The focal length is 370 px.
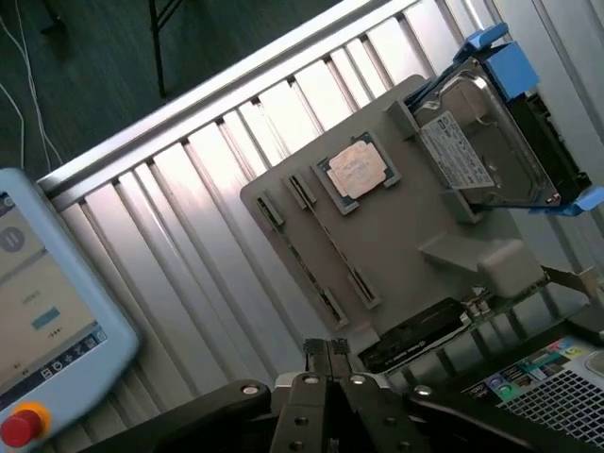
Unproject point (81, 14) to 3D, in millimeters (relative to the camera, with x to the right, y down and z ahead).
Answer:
(-693, -685, 1161)

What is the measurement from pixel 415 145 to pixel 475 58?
146 millimetres

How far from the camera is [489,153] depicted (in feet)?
0.789

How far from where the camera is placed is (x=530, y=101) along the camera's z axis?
20.6 centimetres

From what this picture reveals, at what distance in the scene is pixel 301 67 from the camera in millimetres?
355

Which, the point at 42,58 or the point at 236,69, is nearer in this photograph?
the point at 236,69

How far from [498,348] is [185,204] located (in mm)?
344

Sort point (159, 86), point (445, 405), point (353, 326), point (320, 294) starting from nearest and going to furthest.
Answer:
point (445, 405) < point (320, 294) < point (353, 326) < point (159, 86)

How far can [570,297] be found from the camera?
365 millimetres

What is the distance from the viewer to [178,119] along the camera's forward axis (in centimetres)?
35.9

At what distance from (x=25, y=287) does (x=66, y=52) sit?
1.142 meters

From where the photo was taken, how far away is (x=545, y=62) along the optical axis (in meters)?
0.352

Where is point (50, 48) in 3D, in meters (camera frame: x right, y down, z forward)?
(-0.796, -0.581, 1.169)

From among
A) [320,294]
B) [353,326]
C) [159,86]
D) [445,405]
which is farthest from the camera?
[159,86]

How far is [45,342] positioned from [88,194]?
14.4 cm

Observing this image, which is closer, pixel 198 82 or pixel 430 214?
pixel 430 214

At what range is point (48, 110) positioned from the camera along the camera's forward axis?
117.9 cm

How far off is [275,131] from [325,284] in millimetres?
156

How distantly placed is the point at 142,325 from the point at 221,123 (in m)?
0.217

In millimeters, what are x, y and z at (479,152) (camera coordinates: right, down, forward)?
(121, -53, 250)

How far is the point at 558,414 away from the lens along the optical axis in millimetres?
278

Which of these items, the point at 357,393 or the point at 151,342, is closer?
the point at 357,393

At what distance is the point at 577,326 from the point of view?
33.7cm
